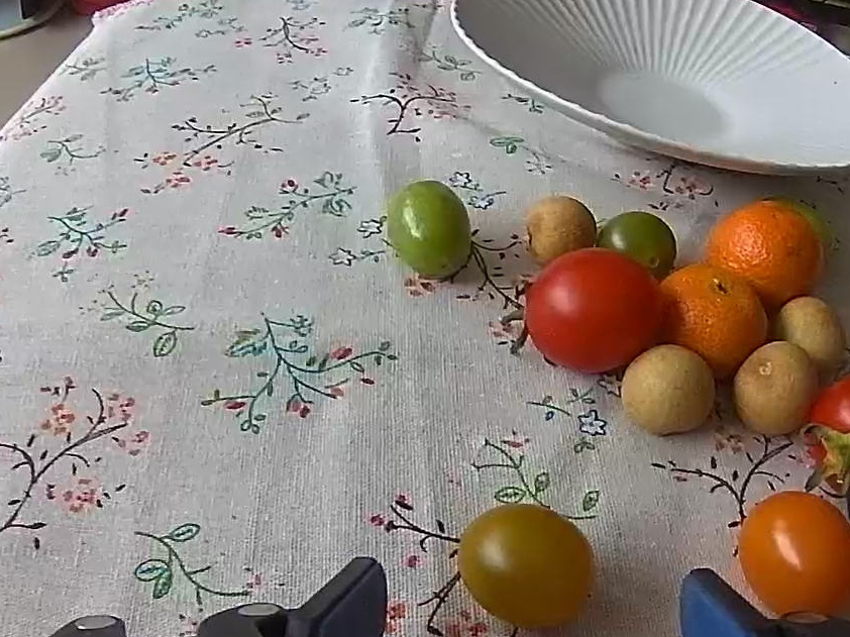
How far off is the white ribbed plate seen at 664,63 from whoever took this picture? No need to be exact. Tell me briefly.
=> 357 mm, roughly.
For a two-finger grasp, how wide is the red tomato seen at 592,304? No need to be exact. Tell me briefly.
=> Best guess: 39 mm.
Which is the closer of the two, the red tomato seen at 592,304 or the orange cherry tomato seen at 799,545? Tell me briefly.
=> I'd say the orange cherry tomato.
